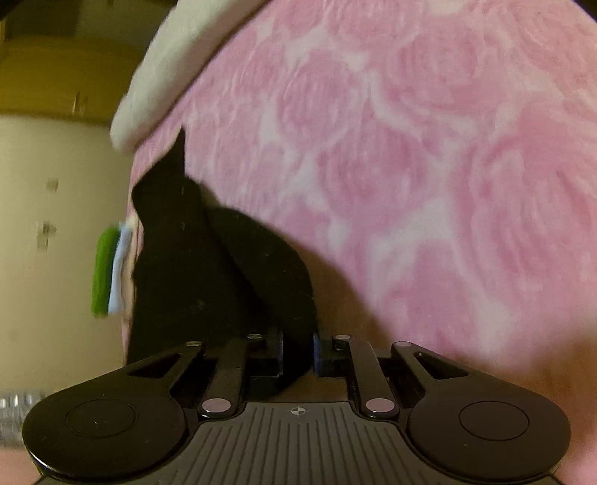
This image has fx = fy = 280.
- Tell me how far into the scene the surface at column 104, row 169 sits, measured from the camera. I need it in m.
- 1.574 m, roughly.
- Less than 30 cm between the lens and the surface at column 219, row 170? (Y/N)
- N
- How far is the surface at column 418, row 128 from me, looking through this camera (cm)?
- The surface at column 418, row 128 sits about 18.1 cm away.
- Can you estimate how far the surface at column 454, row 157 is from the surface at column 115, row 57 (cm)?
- That's roughly 259.9 cm.
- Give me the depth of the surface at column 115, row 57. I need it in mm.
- Estimated at 1448 mm.
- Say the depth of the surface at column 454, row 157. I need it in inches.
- The surface at column 454, row 157 sits about 6.4 in away.
